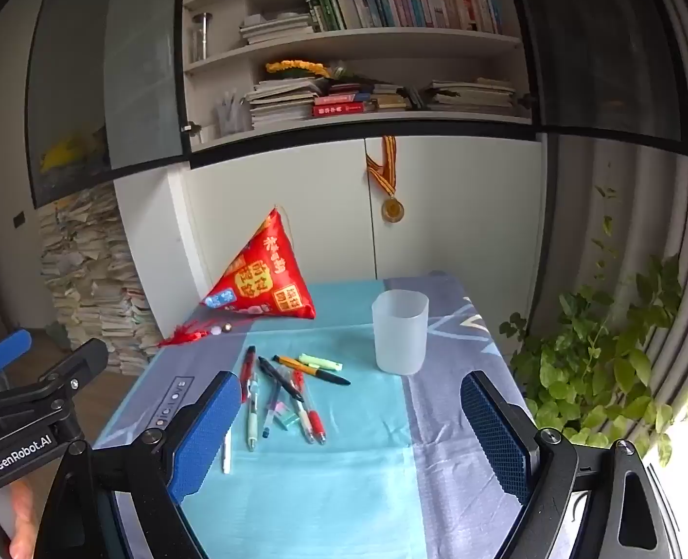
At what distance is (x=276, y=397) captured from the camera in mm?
351

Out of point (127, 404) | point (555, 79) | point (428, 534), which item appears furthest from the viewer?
point (555, 79)

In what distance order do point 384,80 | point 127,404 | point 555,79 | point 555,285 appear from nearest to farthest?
1. point 127,404
2. point 555,79
3. point 555,285
4. point 384,80

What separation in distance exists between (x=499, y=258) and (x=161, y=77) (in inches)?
44.88

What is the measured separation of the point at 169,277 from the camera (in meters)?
0.82

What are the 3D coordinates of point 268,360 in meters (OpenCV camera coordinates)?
(-0.117, 0.124, 0.438)

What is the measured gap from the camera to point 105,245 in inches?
34.42

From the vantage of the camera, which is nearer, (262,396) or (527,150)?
(262,396)

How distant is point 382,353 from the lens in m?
0.38

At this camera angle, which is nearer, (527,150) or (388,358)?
(388,358)

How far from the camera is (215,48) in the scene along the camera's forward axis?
0.64 meters

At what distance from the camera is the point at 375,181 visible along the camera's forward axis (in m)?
0.75

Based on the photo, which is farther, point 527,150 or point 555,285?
point 555,285

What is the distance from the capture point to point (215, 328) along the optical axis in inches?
20.71

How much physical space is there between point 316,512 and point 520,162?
0.89 metres

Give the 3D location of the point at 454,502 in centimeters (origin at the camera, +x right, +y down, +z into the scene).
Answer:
(10.2, 20.6, 20.7)

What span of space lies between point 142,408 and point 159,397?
0.113ft

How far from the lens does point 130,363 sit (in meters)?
1.13

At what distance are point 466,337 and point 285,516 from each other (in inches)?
13.90

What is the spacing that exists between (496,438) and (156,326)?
4.043 feet

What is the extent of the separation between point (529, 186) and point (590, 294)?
40.9 cm

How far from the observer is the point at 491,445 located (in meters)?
0.08

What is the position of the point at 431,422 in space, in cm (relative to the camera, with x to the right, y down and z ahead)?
(9.8, 16.2, 30.1)
